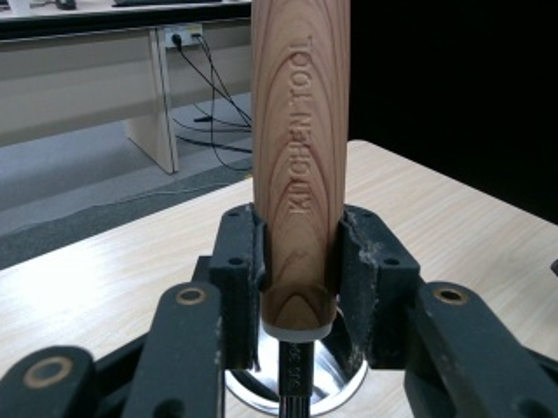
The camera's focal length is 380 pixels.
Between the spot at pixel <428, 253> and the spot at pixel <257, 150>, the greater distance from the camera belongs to the spot at pixel <428, 253>.
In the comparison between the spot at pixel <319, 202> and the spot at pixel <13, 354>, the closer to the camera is the spot at pixel <319, 202>.
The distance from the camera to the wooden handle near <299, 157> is 9.4 centimeters.
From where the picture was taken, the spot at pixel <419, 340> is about 7.3 centimeters away.
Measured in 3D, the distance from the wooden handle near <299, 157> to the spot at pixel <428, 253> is 43.7 centimeters.
